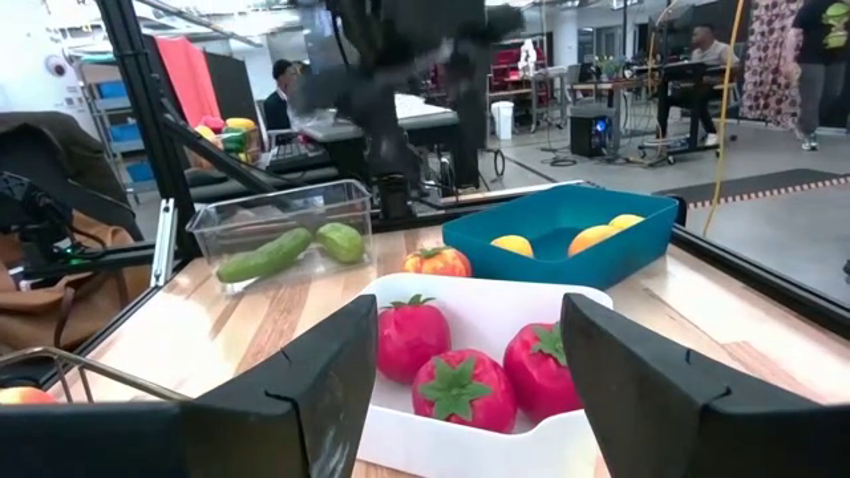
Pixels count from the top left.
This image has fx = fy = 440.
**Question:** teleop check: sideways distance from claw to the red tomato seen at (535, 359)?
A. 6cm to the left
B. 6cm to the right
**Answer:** B

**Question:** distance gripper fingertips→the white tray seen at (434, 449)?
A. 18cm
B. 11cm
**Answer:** A

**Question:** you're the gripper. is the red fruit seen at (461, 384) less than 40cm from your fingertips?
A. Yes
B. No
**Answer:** A

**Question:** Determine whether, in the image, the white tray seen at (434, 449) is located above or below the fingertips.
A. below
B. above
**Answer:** A

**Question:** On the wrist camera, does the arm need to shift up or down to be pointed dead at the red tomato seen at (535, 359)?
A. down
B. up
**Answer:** A

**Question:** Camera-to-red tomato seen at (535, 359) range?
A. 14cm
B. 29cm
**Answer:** B

